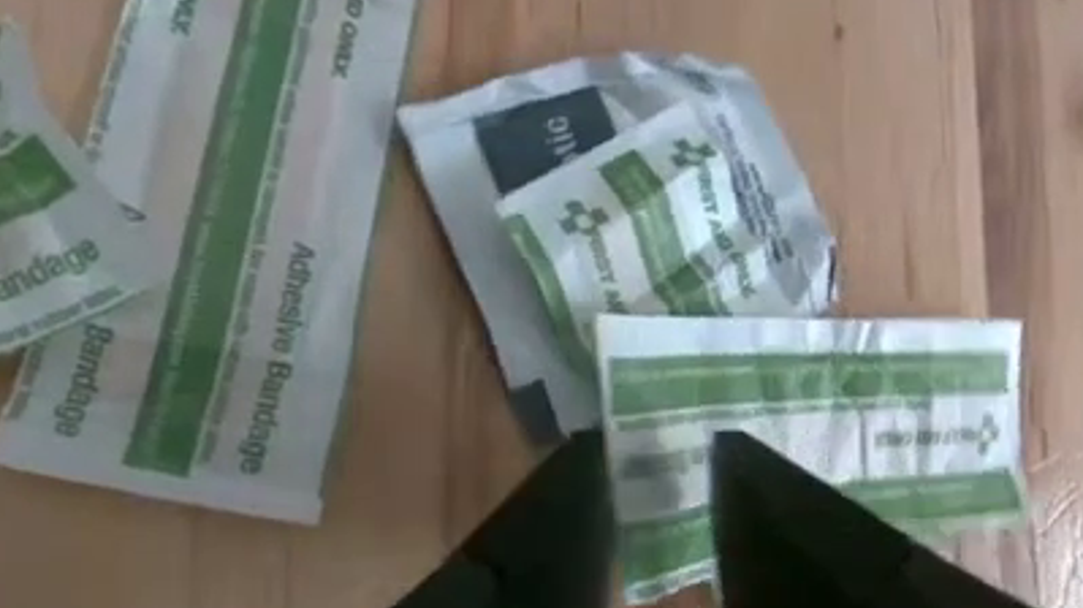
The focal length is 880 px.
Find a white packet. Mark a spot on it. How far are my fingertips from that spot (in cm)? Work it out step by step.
Where the fingertips would meet: at (669, 464), depth ≈ 10.9 cm
White packet: at (175, 405), depth ≈ 10.0 cm
Forward = object depth − fingertip depth = 10.0 − 10.9 = -0.9 cm
Right of the fingertips ≈ -5.7 cm
Down from the fingertips ≈ -0.8 cm
Straight-line distance = √(forward² + right² + down²) = √((-0.9)² + (-5.7)² + (-0.8)²) = 5.8 cm
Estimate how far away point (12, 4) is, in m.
0.100
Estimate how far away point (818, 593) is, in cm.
7.3
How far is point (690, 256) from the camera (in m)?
0.127
